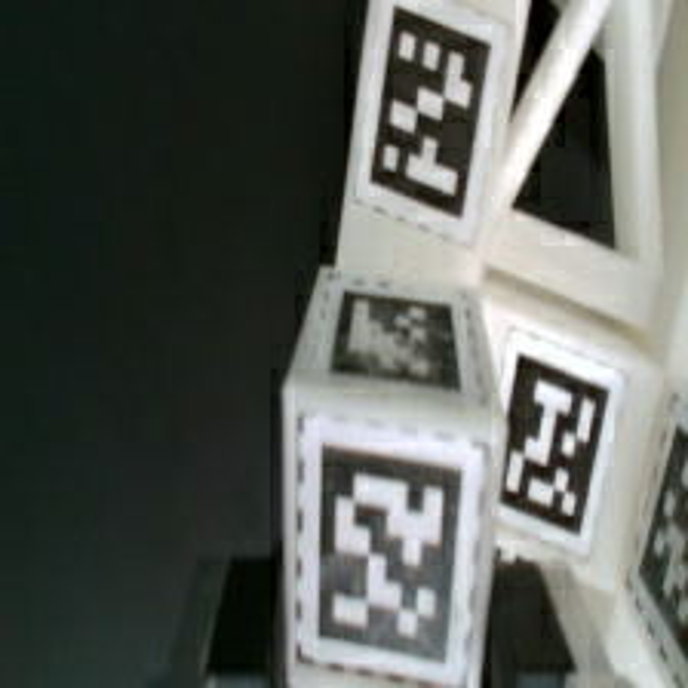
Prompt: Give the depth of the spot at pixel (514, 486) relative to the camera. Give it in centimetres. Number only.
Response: 15.2

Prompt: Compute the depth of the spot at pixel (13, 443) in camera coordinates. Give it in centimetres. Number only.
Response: 23.2

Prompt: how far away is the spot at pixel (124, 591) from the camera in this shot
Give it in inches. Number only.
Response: 9.4

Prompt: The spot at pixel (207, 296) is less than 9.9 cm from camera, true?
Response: No.

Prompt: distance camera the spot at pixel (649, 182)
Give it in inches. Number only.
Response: 6.0

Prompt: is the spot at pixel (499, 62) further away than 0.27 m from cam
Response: No.

